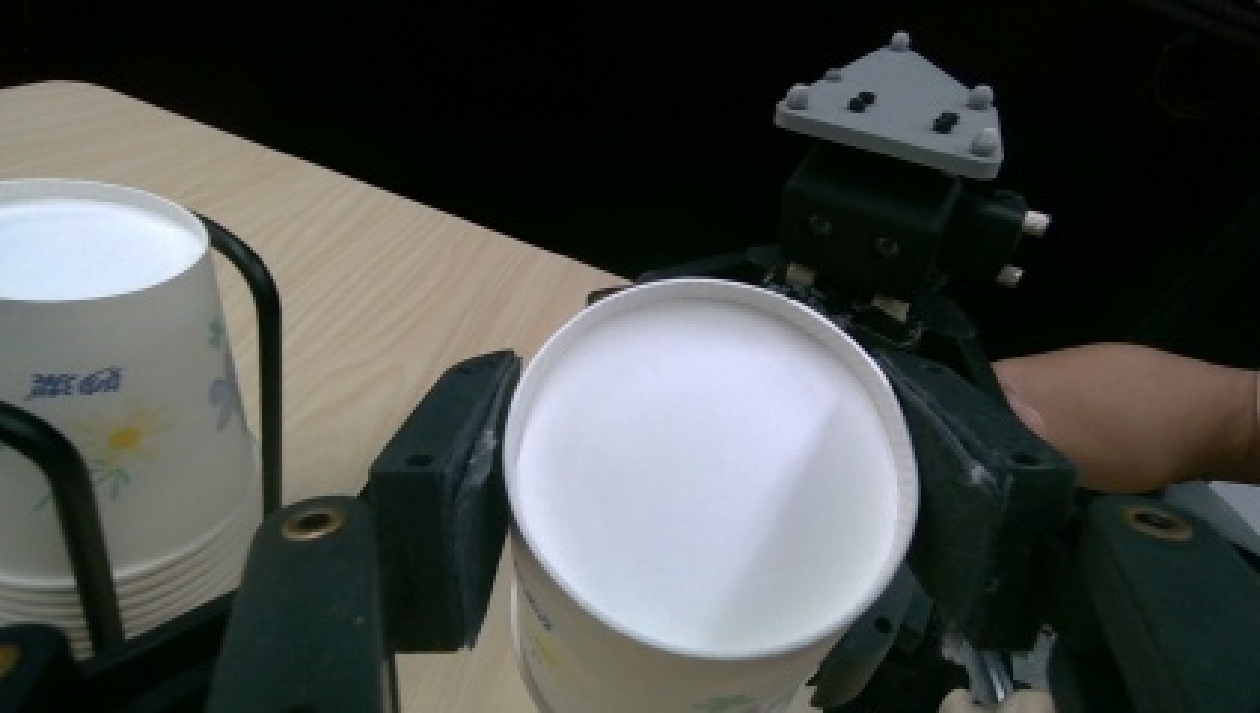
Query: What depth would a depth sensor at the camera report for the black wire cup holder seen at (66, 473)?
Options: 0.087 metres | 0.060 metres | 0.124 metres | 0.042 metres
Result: 0.124 metres
